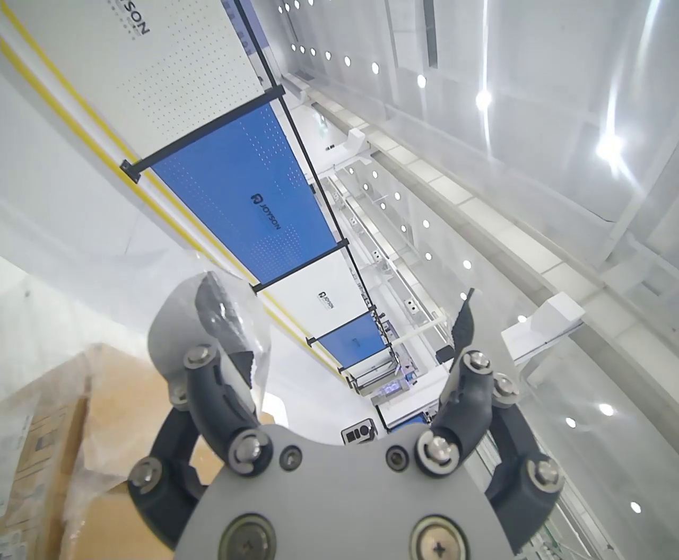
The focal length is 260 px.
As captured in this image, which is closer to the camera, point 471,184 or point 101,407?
point 101,407

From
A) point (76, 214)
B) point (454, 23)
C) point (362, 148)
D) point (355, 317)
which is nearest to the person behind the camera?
point (76, 214)

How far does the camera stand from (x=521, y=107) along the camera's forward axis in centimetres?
603.2

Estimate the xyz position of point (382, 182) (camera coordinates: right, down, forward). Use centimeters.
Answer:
(162.6, -422.1, 1094.0)

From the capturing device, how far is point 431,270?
9.494 meters

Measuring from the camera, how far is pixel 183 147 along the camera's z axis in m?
1.658

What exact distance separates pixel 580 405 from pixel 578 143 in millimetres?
6528

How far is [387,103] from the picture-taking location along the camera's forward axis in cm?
1006.4

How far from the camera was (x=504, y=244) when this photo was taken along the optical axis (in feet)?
22.927

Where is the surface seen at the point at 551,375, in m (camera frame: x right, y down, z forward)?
(5.720, 2.668, 6.760)

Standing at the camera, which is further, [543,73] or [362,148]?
[362,148]

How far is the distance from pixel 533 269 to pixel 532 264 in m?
0.122

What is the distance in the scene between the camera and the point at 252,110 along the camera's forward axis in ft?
5.429

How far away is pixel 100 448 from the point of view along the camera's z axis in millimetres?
178

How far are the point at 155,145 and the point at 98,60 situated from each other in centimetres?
49.3

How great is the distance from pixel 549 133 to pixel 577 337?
16.545 ft

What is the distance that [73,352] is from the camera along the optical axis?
1.095 feet
